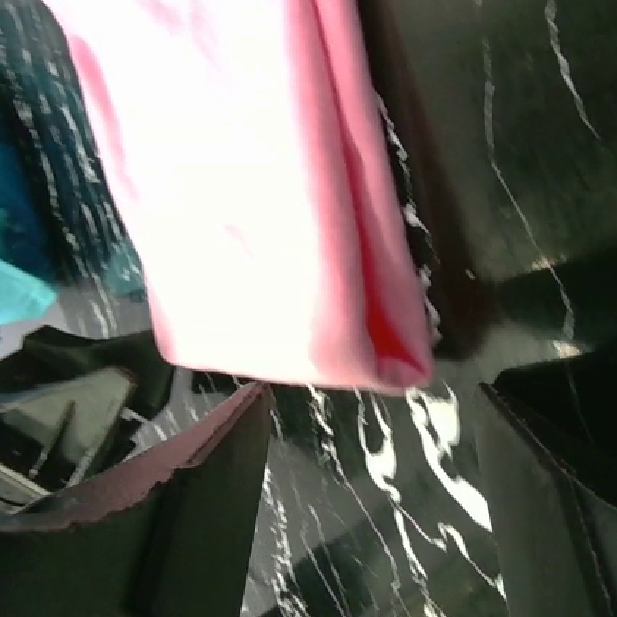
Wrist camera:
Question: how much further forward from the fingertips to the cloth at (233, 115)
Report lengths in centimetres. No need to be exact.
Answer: 8 centimetres or so.

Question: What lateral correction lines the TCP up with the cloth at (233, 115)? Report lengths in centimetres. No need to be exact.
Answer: Should be 4 centimetres to the left.

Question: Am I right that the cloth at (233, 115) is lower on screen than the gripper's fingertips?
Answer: No.

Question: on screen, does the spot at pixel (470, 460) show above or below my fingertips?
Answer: In the image, the spot at pixel (470, 460) is below the fingertips.

